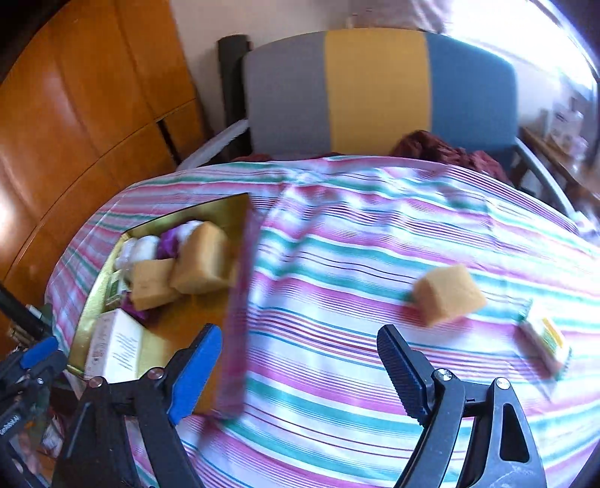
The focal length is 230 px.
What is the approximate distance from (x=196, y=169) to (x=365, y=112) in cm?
61.1

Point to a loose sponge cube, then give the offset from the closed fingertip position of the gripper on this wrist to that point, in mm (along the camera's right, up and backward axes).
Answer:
(446,293), offset (139, 8, -57)

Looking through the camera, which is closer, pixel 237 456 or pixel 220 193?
pixel 237 456

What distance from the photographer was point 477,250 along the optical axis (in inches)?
9.59

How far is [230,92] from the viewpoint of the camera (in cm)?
84.9

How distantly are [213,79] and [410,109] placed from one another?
1105 mm

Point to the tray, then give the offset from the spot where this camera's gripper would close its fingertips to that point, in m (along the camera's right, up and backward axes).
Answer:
(180, 326), offset (-0.147, -0.042, -0.121)

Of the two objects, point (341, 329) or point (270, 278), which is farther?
point (270, 278)

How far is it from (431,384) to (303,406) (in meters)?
0.14

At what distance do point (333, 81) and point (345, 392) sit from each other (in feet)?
2.97

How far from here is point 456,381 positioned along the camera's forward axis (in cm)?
6.1

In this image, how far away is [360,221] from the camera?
12.00 inches

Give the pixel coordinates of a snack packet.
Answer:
[545, 342]

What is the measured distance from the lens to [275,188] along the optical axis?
390mm

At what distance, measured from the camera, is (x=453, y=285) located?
0.620 feet

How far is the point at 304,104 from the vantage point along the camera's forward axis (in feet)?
2.44

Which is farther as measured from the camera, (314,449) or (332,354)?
(332,354)

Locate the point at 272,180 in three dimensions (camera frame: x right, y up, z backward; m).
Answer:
(-0.048, 0.155, -0.412)

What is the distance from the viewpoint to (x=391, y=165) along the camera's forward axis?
0.39m

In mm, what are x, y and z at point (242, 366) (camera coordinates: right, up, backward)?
(-55, -101, -206)
